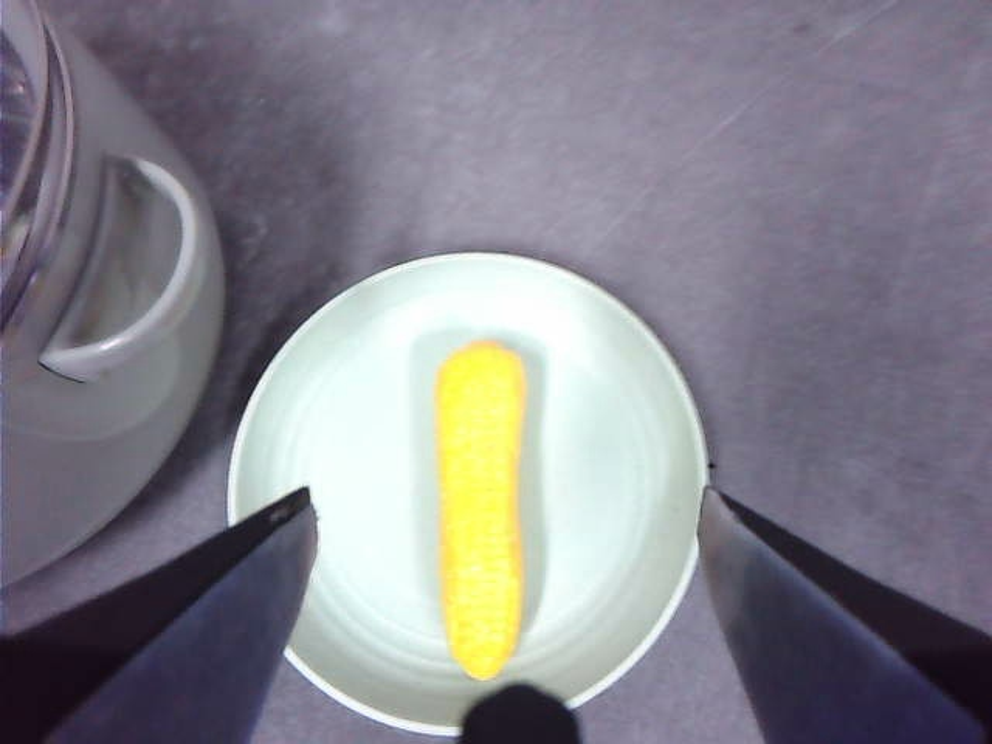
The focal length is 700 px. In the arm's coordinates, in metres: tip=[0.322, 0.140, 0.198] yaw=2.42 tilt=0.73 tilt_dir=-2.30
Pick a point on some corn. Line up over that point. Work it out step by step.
Corn: at (481, 380)
Spot straight below the gripper: (502, 568)
Offset right in the picture ≈ -0.010 m
Offset up in the picture ≈ 0.075 m
Picture right, in the arm's axes = (cos(yaw), sin(yaw)) = (cos(2.42), sin(2.42)) = (-0.751, 0.661)
Picture up, in the arm's axes = (-sin(yaw), cos(yaw)) = (-0.661, -0.751)
Move = offset right * picture right + offset up * picture up = -0.010 * (-0.751, 0.661) + 0.075 * (-0.661, -0.751) = (-0.042, -0.063) m
Target = tip + move = (0.322, 0.140) + (-0.042, -0.063) = (0.280, 0.077) m
Length of the move = sqrt((-0.042)^2 + (-0.063)^2) = 0.076 m
Already lined up (within 0.02 m)? 0.076 >= 0.02, so no
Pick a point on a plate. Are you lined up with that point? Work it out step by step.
Plate: at (338, 417)
Spot straight below the gripper: (502, 568)
Offset right in the picture ≈ -0.076 m
Offset up in the picture ≈ 0.069 m
Picture right, in the arm's axes = (cos(yaw), sin(yaw)) = (cos(2.42), sin(2.42)) = (-0.751, 0.661)
Picture up, in the arm's axes = (-sin(yaw), cos(yaw)) = (-0.661, -0.751)
Move = offset right * picture right + offset up * picture up = -0.076 * (-0.751, 0.661) + 0.069 * (-0.661, -0.751) = (0.011, -0.102) m
Target = tip + move = (0.322, 0.140) + (0.011, -0.102) = (0.333, 0.038) m
Length of the move = sqrt(0.011^2 + (-0.102)^2) = 0.103 m
Lined up (within 0.02 m)? 0.103 >= 0.02, so no
